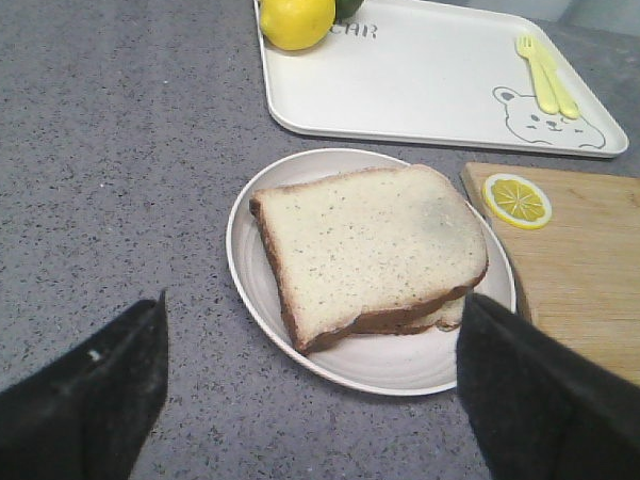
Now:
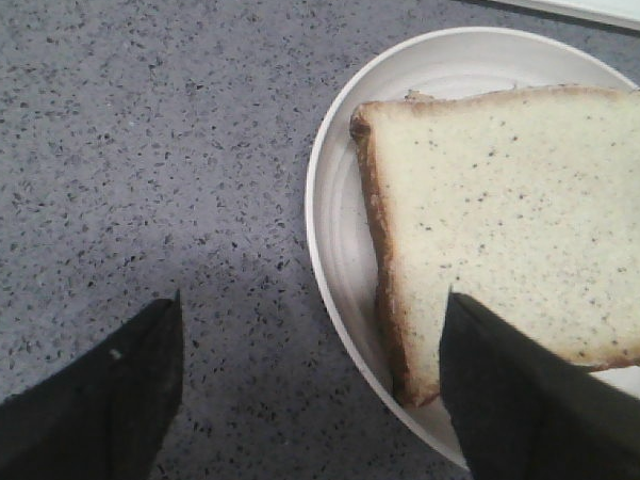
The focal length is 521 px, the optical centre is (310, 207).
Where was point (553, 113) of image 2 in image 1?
[363, 183]
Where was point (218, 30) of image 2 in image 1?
[161, 171]
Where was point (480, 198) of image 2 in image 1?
[328, 231]
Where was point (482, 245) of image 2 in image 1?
[332, 256]
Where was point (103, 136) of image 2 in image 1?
[92, 238]
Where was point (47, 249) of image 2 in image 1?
[62, 306]
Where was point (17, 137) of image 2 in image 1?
[36, 244]
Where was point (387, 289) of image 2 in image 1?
[280, 287]
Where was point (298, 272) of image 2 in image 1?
[229, 303]
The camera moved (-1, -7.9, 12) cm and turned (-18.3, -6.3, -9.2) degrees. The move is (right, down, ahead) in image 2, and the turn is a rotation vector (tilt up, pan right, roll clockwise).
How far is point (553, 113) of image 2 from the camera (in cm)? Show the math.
Same point in image 1: (363, 183)
Lens distortion: small
With the camera's turn undone = (363, 183) rotated by (18.3, 6.3, 9.2) degrees = (445, 21)
Parallax in x = 445 − 553 = -108 px
Pixels from centre = 445 − 310 = 135 px
Depth = (focal length × move right − pixels from centre × move ahead) / parallax = (521 × (-1) − 135 × 12) / (-108) = (-521 − 1620) / (-108) = -2141 / (-108) = 19.8 cm
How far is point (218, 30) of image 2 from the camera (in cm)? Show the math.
Same point in image 1: (161, 171)
Lens distortion: small
With the camera's turn undone = (161, 171) rotated by (18.3, 6.3, 9.2) degrees = (234, -23)
Parallax in y = -23 − 30 = -53 px
Pixels from centre = -23 − 207 = -230 px
Depth = (focal length × move down − pixels from centre × move ahead) / parallax = (521 × (-7.9) − (-230) × 12) / (-53) = (-4115.9 − (-2760)) / (-53) = -1355.9 / (-53) = 25.6 cm
